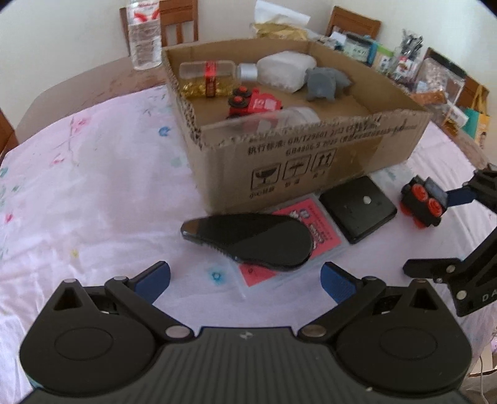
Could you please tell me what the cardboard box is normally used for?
It is normally used for storing or carrying things.
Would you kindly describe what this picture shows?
A black robotic gripper reaches over a table covered with a pale, colour-spotted cloth, where several small items lie in and around an open box.
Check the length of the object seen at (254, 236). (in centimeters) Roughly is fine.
9cm.
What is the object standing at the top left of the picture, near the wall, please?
It is a clear plastic bottle with a red and white label.
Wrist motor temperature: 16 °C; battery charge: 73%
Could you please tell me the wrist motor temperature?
The wrist motor temperature is 16 °C.
